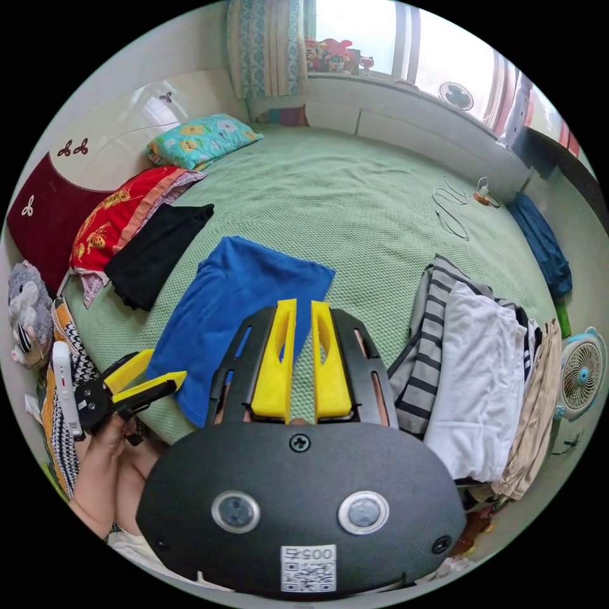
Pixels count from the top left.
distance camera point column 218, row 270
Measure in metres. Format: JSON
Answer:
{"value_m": 0.30}
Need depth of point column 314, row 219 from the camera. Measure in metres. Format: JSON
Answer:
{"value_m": 0.37}
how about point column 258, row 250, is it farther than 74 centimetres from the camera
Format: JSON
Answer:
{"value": false}
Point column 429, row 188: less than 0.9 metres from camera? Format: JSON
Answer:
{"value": true}
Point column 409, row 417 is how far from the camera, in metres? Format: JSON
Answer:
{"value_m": 0.19}
